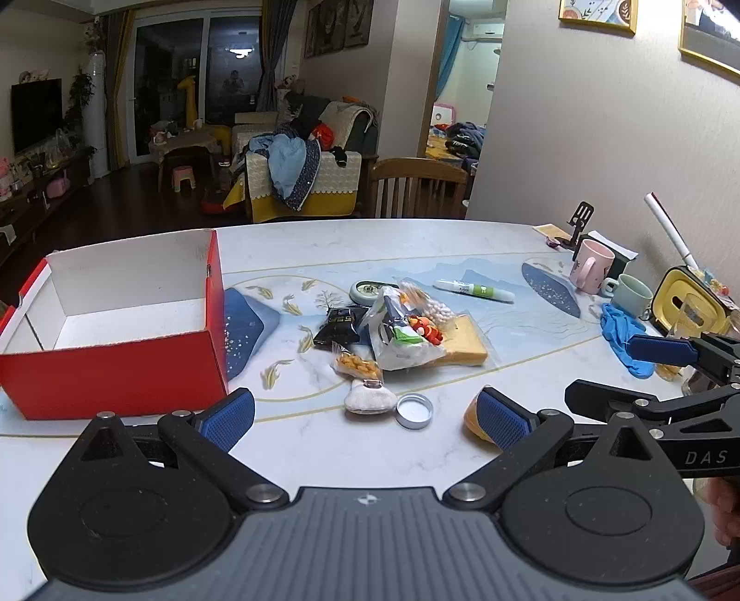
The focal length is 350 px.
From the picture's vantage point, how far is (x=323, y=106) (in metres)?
2.498

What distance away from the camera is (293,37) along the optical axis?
3468 millimetres

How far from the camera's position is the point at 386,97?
74.31 inches

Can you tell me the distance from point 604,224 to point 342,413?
0.908 m

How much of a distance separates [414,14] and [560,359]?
2.210 metres

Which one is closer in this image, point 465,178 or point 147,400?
point 147,400

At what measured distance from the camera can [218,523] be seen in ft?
0.159

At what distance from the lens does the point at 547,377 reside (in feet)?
1.379

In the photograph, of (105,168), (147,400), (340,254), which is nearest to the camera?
(147,400)

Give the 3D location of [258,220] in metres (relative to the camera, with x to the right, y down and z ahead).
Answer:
(-0.661, -0.542, 2.002)

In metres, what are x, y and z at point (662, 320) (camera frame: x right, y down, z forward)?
(0.626, 0.023, 0.535)

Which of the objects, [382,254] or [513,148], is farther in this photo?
[513,148]

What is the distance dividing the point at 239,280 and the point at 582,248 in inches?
26.06

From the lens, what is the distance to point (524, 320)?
52.2 centimetres

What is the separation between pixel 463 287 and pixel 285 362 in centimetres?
31.4

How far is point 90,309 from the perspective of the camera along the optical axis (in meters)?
0.402

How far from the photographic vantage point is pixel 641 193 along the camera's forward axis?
66.7 cm
